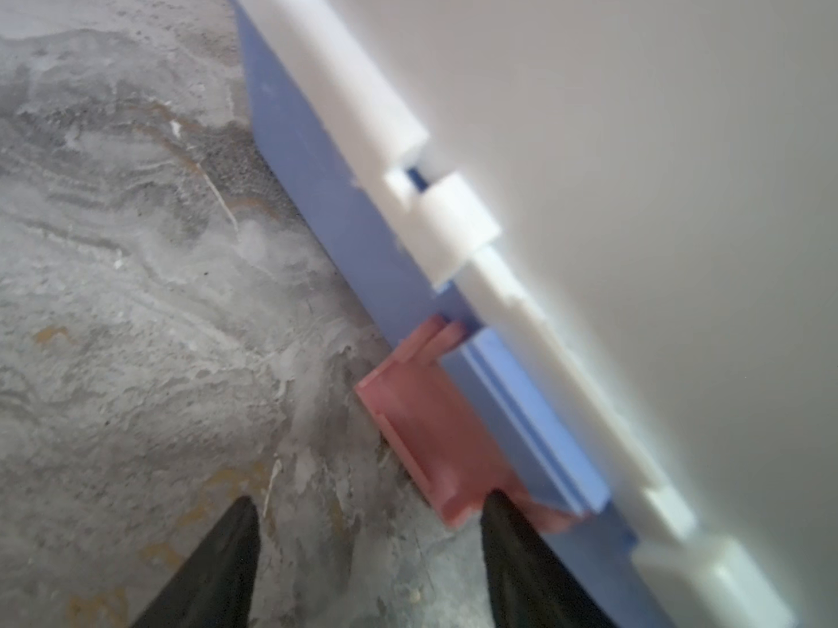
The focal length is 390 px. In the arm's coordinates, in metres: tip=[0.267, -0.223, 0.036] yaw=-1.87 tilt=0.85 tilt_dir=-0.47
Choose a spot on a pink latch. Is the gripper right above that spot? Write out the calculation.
Pink latch: at (431, 440)
Spot straight below the gripper: (349, 504)
Offset right in the picture ≈ 0.019 m
Offset up in the picture ≈ 0.016 m
Picture right, in the arm's axes = (cos(yaw), sin(yaw)) = (cos(-1.87), sin(-1.87)) = (-0.295, -0.956)
Picture up, in the arm's axes = (-sin(yaw), cos(yaw)) = (0.956, -0.295)
Move = offset right × picture right + offset up × picture up = 0.019 × (-0.295, -0.956) + 0.016 × (0.956, -0.295) = (0.010, -0.023) m
Goal = tip + move = (0.267, -0.223) + (0.010, -0.023) = (0.277, -0.246) m
Length of the move = √(0.010² + (-0.023)²) = 0.025 m
Lined up (within 0.02 m)? 0.025 ≥ 0.02, so no
